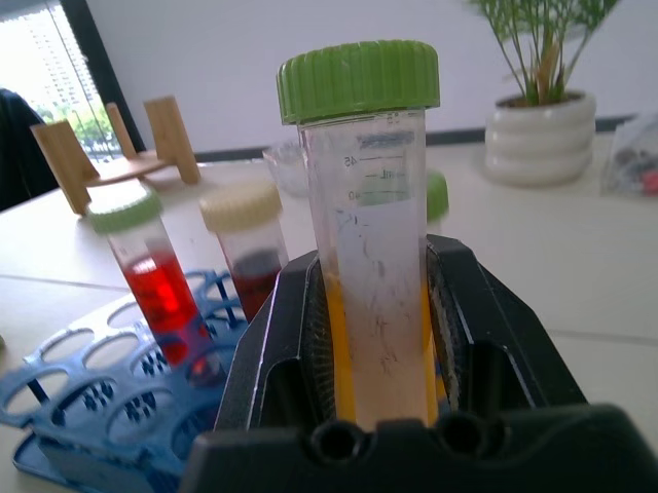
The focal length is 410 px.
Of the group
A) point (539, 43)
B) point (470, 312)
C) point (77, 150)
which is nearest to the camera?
point (470, 312)

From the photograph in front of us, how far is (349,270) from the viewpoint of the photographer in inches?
3.36

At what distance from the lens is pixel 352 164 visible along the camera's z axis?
7.8 cm

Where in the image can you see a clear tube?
(369, 258)

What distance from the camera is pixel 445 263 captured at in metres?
0.080

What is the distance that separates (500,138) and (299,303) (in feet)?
1.331

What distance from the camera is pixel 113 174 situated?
64.8cm

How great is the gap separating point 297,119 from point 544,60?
1.271ft

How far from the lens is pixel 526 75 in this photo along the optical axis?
39.3 centimetres

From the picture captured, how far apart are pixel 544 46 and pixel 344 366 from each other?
39.1 centimetres

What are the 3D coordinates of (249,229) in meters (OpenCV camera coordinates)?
(-0.032, -0.007, 0.174)

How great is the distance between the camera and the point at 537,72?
1.249 ft

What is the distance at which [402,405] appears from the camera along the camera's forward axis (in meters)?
0.098

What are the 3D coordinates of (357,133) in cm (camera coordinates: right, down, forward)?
(0.6, -2.1, 7.6)

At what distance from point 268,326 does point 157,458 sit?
11.5 cm

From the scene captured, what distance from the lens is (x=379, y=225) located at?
0.266 ft

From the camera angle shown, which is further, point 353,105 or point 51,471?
point 51,471

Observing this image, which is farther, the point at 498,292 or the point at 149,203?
the point at 149,203
